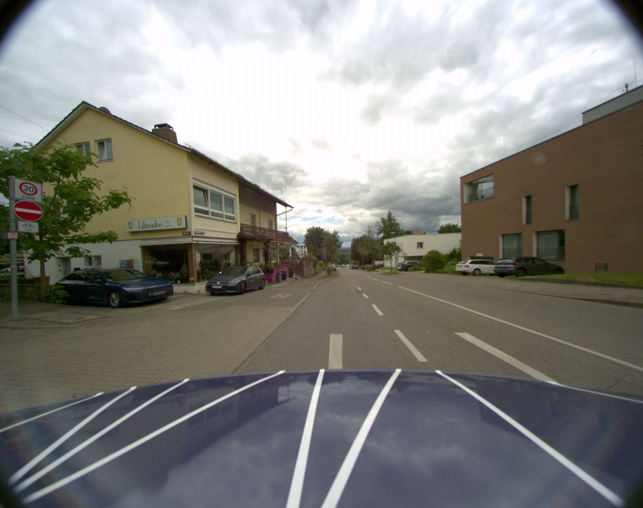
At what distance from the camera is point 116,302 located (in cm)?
811

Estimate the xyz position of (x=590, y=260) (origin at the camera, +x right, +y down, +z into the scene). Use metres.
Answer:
(18.88, 0.25, 15.91)

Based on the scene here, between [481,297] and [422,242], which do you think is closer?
[481,297]

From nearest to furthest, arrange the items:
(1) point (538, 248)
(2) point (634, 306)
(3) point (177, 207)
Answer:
(2) point (634, 306)
(3) point (177, 207)
(1) point (538, 248)

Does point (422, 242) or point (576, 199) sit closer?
point (576, 199)

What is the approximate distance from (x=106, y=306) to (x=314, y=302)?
768 centimetres

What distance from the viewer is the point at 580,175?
16.2 metres

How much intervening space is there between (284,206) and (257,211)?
4.00m

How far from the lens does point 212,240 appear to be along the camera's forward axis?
1283 cm

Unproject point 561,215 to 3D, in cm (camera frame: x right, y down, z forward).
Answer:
(1845, -313, 1744)

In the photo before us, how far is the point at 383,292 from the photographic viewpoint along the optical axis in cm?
1179

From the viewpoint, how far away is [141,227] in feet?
37.5

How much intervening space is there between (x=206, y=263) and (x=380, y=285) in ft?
41.0

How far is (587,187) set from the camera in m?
15.9

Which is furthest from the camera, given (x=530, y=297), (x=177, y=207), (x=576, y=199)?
(x=576, y=199)

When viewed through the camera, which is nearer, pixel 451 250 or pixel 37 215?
pixel 37 215

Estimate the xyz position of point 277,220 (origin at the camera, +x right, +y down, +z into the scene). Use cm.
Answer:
(-514, -416, 2586)

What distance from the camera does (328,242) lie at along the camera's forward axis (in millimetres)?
29775

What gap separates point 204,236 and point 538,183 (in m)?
25.8

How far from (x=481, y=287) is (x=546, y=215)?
11646mm

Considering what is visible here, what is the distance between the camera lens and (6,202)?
7545mm

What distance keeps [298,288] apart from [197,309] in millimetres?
7365

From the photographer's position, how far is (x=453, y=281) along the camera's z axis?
16.9m
